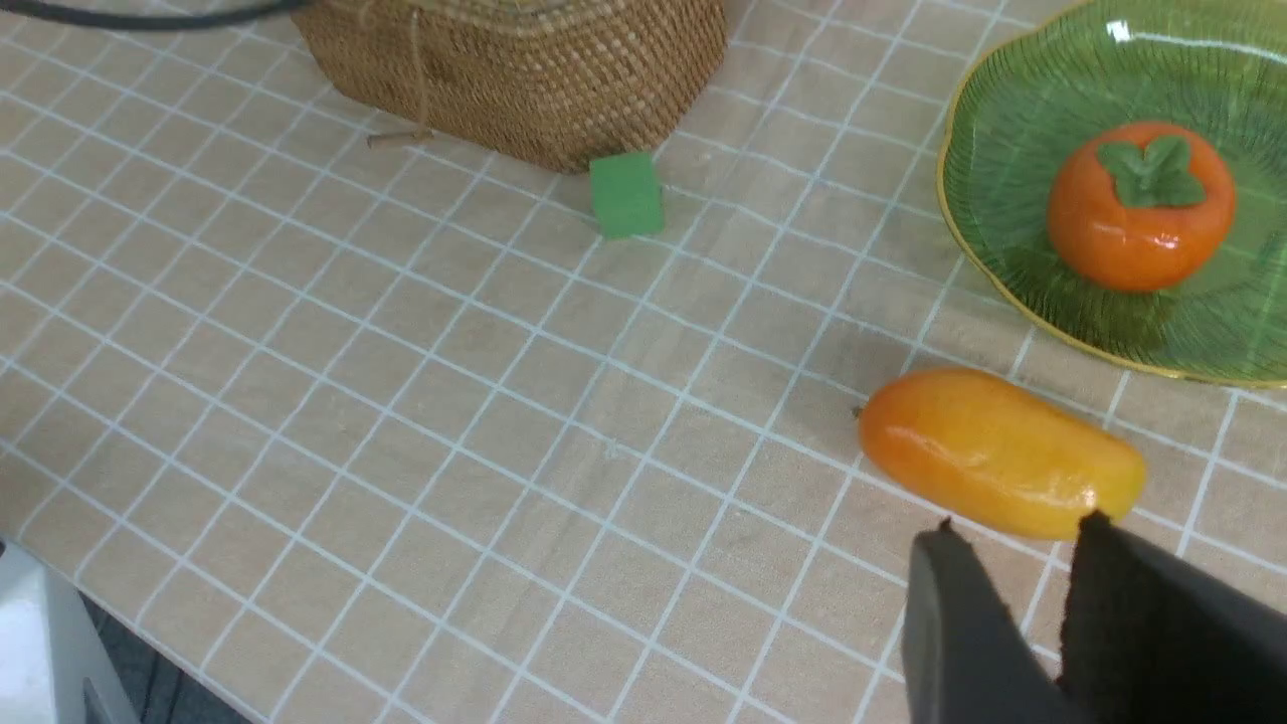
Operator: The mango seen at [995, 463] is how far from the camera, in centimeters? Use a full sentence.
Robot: From the viewpoint of this photo, the mango seen at [995, 463] is 39.4 centimeters away.
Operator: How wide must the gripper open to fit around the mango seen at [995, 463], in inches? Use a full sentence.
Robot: To grasp the mango seen at [995, 463], the gripper must open about 2.4 inches.
